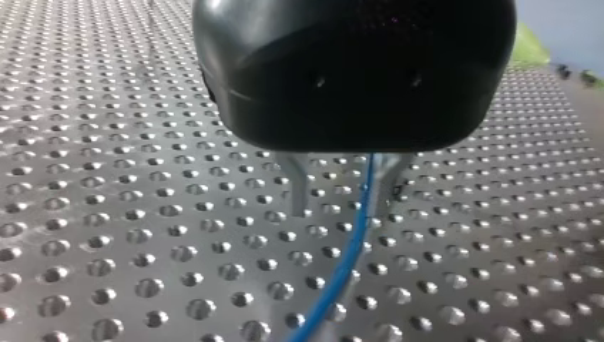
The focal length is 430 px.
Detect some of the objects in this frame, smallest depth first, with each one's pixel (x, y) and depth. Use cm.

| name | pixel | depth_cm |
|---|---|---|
| blue cable | [341, 275] | 16.7 |
| small black part | [589, 79] | 54.5 |
| small black part | [563, 70] | 56.4 |
| green object | [527, 52] | 61.7 |

